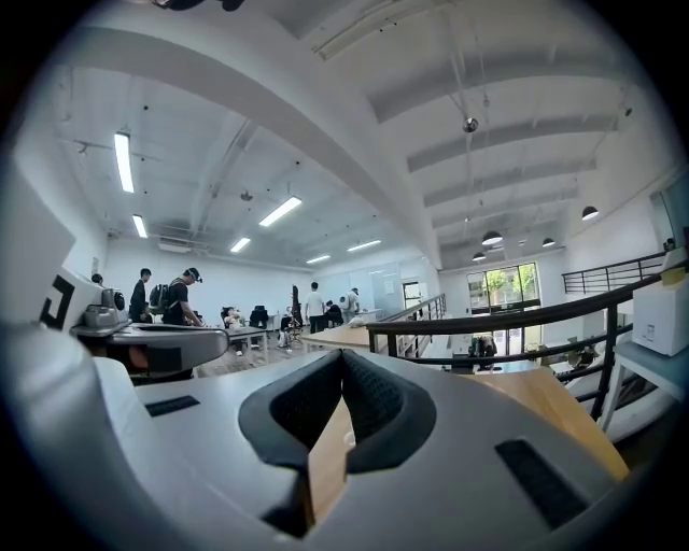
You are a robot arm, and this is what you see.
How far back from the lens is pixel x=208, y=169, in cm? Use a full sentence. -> The z-distance from the camera to pixel x=208, y=169 is 211.0 cm.
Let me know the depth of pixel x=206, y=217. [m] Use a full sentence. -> The distance from the camera to pixel x=206, y=217 is 3.394 m.
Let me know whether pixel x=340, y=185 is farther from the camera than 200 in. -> No
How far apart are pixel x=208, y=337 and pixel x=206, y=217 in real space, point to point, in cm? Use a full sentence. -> The real-world distance between pixel x=208, y=337 and pixel x=206, y=217 is approximately 506.4 cm.
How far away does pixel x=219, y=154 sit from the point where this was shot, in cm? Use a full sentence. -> From where the picture was taken, pixel x=219, y=154 is about 190.1 cm away.
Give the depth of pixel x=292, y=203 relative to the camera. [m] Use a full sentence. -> Looking through the camera, pixel x=292, y=203 is about 2.494 m away.
